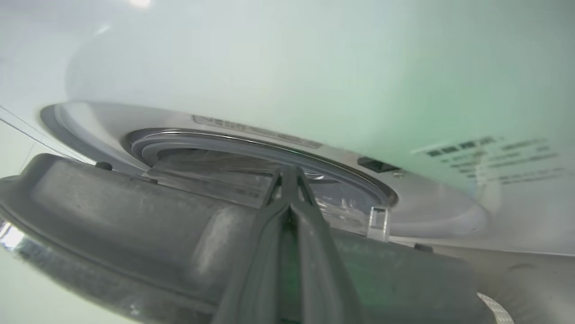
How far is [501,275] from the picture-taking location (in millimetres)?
394

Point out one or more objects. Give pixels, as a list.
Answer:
- rubber ring (179, 141)

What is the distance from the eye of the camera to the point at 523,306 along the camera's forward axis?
362 millimetres
